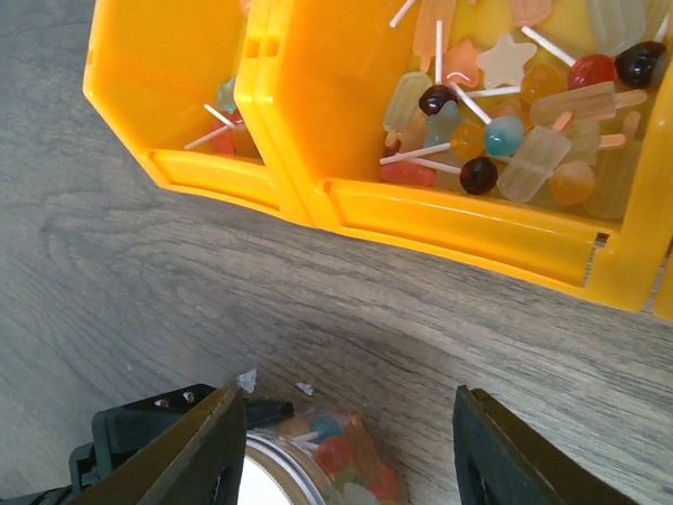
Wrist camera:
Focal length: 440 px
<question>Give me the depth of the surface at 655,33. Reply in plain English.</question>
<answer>Somewhere near 13.9 cm.</answer>
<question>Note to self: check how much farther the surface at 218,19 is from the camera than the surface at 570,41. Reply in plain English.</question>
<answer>Around 9.1 cm, I think.</answer>
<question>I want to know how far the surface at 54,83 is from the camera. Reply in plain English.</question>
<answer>I'd say 40.9 cm.</answer>
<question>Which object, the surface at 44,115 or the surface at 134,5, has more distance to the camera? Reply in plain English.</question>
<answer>Farther: the surface at 44,115</answer>
